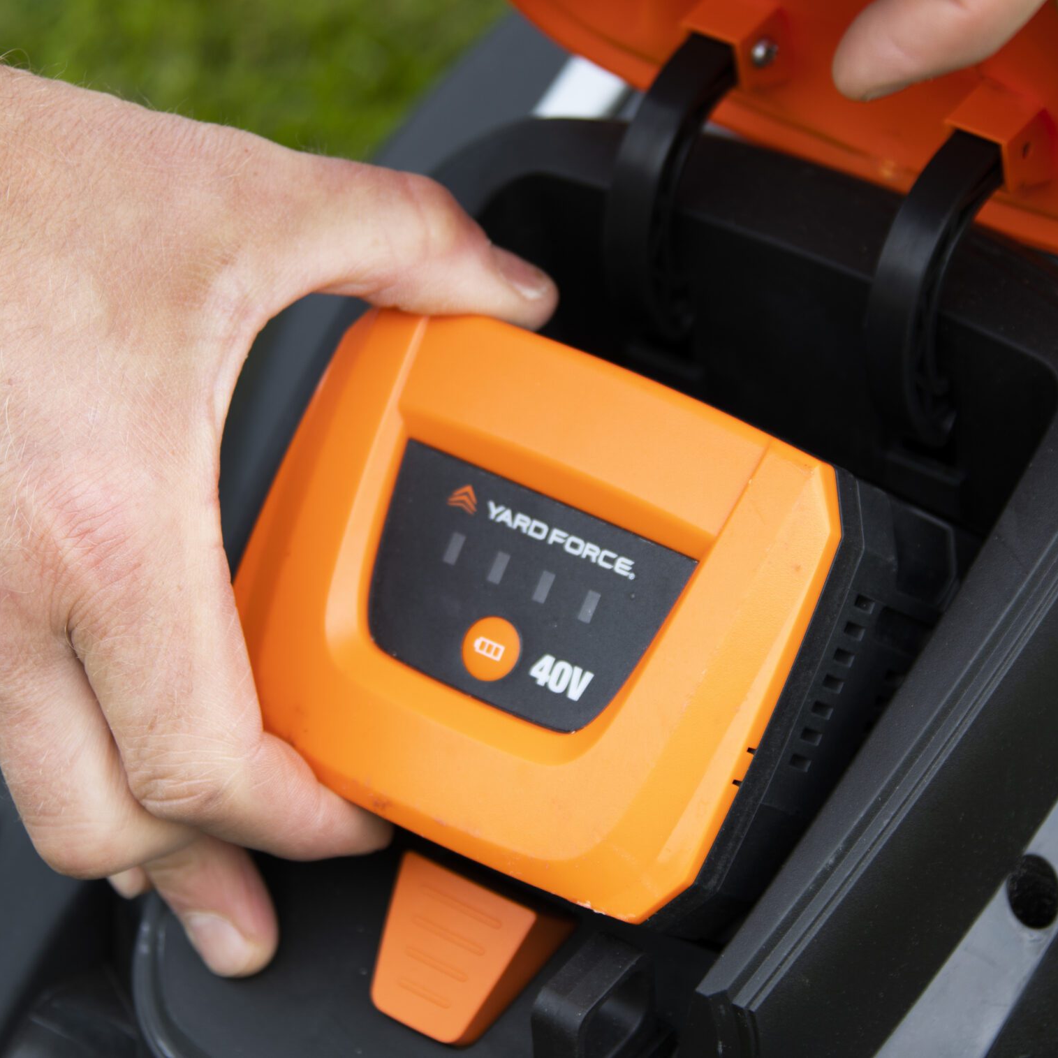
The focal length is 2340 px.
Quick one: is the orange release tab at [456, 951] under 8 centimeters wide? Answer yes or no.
Yes
